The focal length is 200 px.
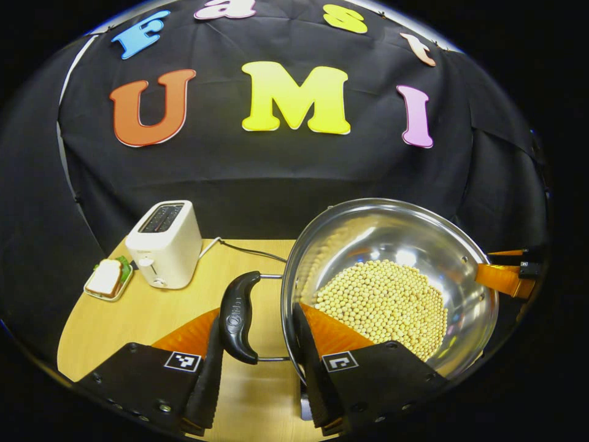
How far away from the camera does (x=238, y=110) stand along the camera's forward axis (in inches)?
18.85

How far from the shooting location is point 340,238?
212mm

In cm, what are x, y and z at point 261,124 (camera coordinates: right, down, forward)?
(-8.9, -33.0, 52.1)

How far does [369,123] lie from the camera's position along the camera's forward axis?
56.1 cm

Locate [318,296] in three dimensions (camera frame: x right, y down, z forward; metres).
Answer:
(0.027, 0.088, 0.189)

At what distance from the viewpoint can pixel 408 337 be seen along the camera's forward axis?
148mm

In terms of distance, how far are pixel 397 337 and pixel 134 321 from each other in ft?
1.536

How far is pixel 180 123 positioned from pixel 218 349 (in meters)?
0.626

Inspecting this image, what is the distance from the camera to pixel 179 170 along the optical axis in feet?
1.706

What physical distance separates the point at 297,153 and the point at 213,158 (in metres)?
0.265

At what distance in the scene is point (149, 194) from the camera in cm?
52.3

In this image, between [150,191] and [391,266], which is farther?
[150,191]

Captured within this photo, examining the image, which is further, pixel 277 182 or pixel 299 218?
pixel 299 218

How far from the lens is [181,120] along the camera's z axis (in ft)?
1.449

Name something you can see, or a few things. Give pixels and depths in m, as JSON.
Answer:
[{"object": "bean-filled pot", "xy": [398, 239], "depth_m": 0.234}, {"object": "counter", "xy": [147, 314], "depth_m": 0.285}]

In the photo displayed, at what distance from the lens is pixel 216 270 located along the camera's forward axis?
0.446 m

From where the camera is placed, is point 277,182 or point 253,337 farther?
point 277,182

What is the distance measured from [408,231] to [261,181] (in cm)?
48.1
